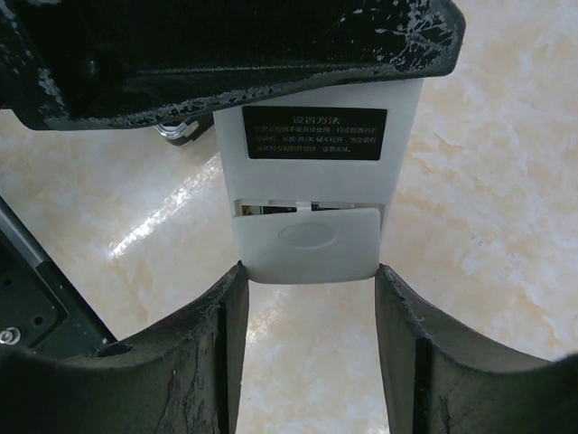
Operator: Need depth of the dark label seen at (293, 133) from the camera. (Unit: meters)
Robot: Roughly 0.102 meters.
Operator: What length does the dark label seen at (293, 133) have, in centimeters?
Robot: Roughly 3.6 centimeters.
